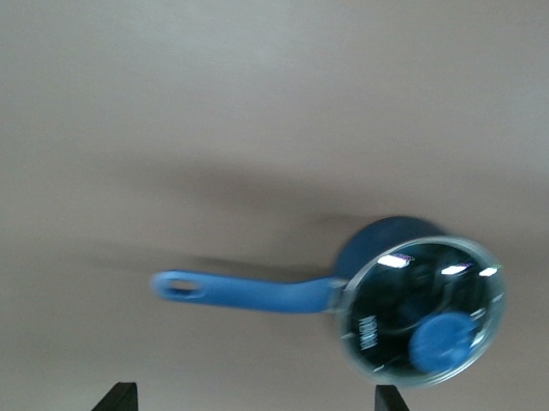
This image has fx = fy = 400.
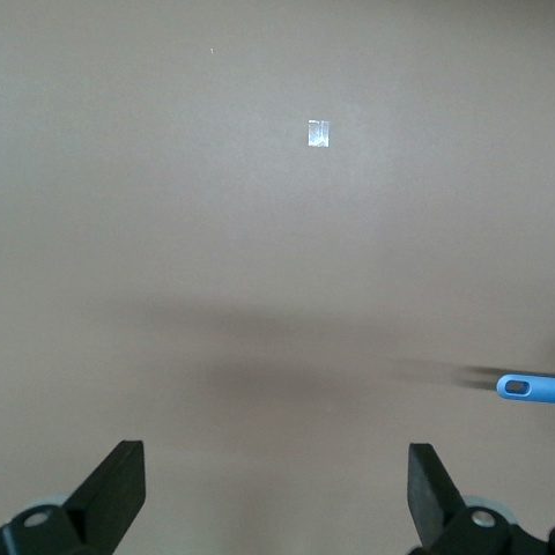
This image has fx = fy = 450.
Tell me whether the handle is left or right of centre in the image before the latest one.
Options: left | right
left
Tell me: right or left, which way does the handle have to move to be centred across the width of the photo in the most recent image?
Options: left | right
left
